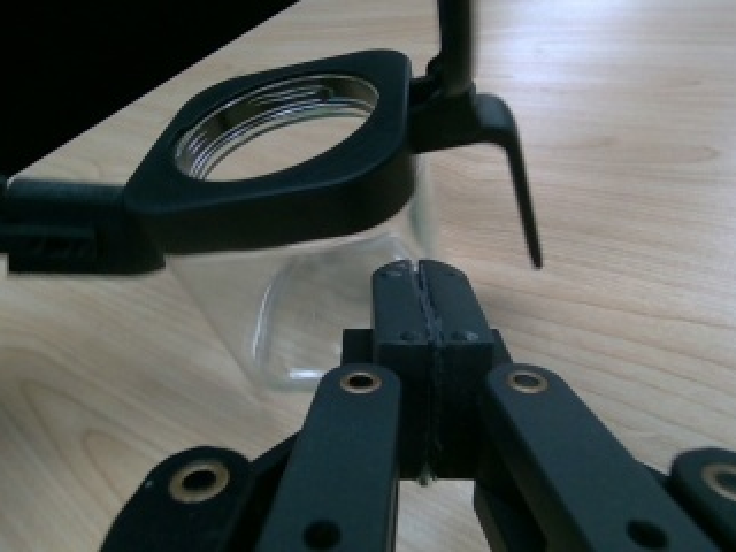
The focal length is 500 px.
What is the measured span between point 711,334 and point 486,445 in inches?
4.34

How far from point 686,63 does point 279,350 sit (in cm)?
25.5

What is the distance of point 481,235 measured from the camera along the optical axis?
0.202 meters

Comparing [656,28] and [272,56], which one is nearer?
[656,28]

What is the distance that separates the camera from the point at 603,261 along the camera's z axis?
0.177 meters

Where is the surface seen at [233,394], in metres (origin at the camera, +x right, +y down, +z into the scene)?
(-0.047, 0.041, 0.174)

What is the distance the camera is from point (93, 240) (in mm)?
138

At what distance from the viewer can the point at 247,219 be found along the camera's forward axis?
0.367 feet

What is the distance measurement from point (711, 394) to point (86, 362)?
0.220 meters

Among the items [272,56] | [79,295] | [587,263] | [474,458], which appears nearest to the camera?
[474,458]

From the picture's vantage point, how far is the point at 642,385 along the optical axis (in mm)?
141

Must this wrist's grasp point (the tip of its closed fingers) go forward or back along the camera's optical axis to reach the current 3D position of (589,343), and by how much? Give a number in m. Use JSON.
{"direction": "forward", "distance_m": 0.042}

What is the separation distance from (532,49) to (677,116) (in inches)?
4.62

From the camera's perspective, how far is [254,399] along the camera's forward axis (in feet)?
0.560

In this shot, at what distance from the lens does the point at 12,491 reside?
16.7 cm

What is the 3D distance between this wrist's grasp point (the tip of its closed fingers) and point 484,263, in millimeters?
86

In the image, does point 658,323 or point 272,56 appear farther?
point 272,56

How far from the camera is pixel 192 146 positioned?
14.3 cm

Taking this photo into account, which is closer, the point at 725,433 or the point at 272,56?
the point at 725,433

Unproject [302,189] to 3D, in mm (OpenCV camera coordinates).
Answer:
(-14, -18, 107)

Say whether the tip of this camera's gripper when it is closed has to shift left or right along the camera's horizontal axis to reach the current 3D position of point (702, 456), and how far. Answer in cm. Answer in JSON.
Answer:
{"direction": "right", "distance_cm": 2.9}

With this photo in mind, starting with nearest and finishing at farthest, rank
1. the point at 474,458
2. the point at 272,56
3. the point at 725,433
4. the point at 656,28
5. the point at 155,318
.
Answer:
the point at 474,458 → the point at 725,433 → the point at 155,318 → the point at 656,28 → the point at 272,56

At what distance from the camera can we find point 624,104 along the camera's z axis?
0.805ft

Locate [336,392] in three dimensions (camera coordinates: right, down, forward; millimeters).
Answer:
(-4, 16, 70)

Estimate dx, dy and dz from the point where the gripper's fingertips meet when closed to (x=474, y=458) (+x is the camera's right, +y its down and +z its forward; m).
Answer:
(0.007, 0.023, -0.032)

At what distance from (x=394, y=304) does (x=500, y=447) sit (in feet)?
0.110

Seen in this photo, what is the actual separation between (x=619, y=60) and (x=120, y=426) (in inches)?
11.97
